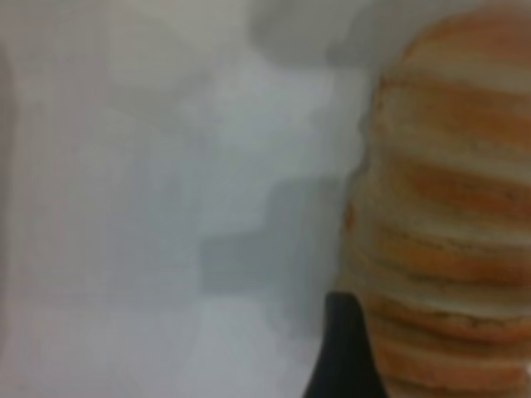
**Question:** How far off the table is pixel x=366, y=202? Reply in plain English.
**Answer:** It's 2.4 centimeters up.

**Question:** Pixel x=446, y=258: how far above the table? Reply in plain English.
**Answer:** Its height is 4.0 centimeters.

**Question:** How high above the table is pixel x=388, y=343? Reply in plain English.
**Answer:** Its height is 3.9 centimeters.

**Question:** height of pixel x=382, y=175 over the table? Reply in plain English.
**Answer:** It's 2.7 centimeters up.

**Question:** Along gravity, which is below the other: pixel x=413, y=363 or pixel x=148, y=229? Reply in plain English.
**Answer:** It's pixel x=148, y=229.

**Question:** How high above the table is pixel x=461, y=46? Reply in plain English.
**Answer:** It's 3.1 centimeters up.

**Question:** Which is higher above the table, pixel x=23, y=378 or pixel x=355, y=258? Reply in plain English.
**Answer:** Pixel x=355, y=258 is higher.

